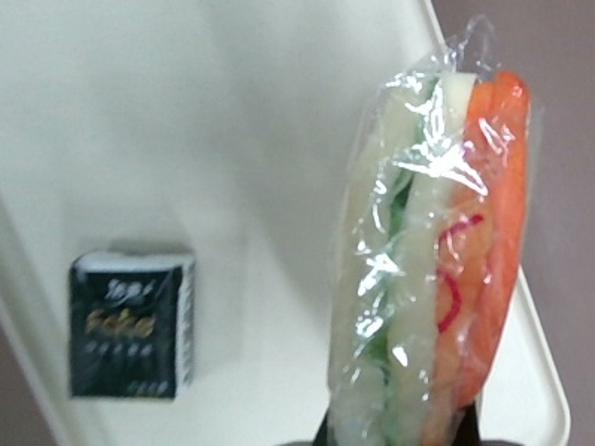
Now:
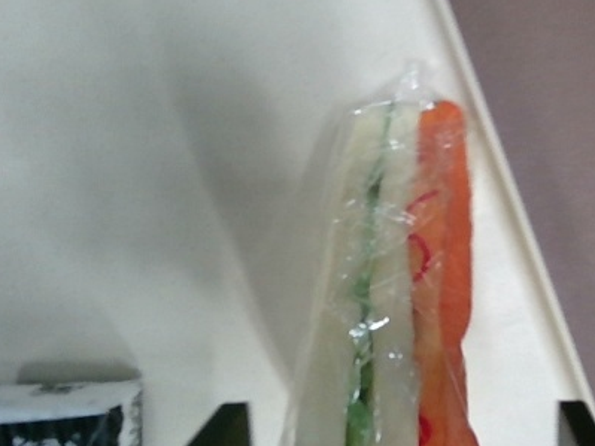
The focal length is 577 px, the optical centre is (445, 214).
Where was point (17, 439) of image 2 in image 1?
[112, 283]
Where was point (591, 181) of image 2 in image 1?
[533, 123]
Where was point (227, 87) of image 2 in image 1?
[263, 44]
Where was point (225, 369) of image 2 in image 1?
[255, 251]
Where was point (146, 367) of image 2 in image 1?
[199, 246]
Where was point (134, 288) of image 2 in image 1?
[193, 188]
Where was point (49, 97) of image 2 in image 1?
[139, 48]
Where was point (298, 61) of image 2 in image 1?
[315, 27]
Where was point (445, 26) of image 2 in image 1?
[423, 3]
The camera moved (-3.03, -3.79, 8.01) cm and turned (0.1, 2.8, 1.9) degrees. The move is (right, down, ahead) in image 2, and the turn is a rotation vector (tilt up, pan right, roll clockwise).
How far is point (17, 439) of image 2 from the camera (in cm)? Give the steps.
Match in image 1: (112, 283)
Lens distortion: small
Corrected for the turn = (112, 283) rotated by (-0.1, -2.8, -1.9) degrees = (76, 298)
Disparity in y = 298 - 439 = -141 px
Pixels from centre = 298 - 214 = 84 px
Depth = (focal length * move down - pixels from centre * move ahead) / disparity = (577 * (-3.79) - 84 * 8.01) / (-141) = (-2186.83 - 672.84) / (-141) = -2859.67 / (-141) = 20.3 cm
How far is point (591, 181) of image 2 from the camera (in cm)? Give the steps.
Match in image 1: (533, 123)
Lens distortion: small
Corrected for the turn = (533, 123) rotated by (-0.1, -2.8, -1.9) degrees = (501, 122)
Disparity in x = 501 - 591 = -90 px
Pixels from centre = 501 - 445 = 56 px
Depth = (focal length * move right - pixels from centre * move ahead) / disparity = (577 * (-3.03) - 56 * 8.01) / (-90) = (-1748.31 - 448.56) / (-90) = -2196.87 / (-90) = 24.4 cm
